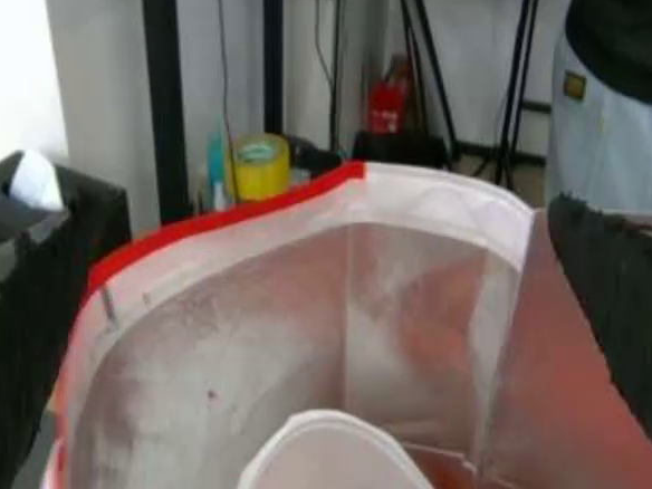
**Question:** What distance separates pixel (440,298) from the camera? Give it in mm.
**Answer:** 334 millimetres

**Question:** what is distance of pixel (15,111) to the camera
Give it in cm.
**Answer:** 77.4 centimetres

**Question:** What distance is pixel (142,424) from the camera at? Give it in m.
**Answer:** 0.269 metres

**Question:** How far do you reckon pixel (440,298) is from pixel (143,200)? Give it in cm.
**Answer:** 77.1 centimetres

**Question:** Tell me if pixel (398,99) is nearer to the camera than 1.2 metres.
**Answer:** No

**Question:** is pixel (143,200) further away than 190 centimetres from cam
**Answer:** No

